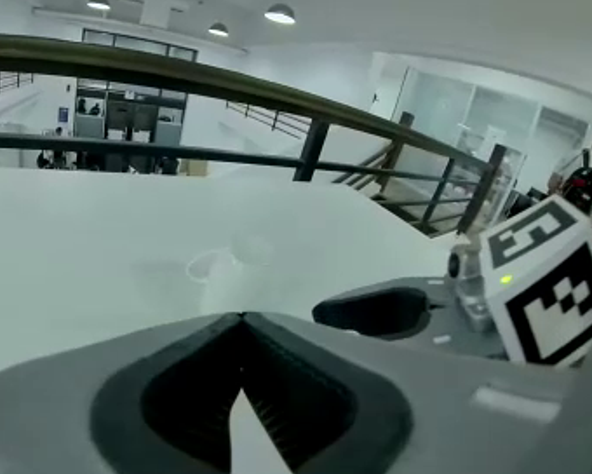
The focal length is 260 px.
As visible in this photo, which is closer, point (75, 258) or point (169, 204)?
point (75, 258)

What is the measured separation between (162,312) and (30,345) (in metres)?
0.129

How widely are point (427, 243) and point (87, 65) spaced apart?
92.0cm

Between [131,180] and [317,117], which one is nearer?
[131,180]

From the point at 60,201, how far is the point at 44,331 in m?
0.240

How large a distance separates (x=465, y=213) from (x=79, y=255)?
3813 millimetres

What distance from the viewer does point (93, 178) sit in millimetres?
389

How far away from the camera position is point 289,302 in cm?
34.0

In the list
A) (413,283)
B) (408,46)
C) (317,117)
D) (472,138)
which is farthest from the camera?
(472,138)

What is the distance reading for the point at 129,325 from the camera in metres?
0.220

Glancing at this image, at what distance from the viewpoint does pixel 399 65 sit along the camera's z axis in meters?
4.609

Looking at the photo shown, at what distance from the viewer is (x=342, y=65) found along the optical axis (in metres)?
4.534

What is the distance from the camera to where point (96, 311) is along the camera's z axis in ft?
0.693

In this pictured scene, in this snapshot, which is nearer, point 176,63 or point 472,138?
point 176,63

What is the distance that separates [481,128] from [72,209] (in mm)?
6139

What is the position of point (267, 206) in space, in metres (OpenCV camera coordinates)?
(-0.061, -0.065, 0.562)

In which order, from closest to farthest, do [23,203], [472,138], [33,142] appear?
[23,203] < [33,142] < [472,138]

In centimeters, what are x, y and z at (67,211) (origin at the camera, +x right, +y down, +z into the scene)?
(-32.8, -2.5, 29.3)

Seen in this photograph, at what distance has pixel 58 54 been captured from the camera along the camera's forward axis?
30.9 cm

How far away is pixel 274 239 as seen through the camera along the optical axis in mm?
457

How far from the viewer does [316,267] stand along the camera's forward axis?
429 mm

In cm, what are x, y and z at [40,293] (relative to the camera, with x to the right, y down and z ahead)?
(-24.6, 6.9, 18.9)

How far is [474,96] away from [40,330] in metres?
6.242
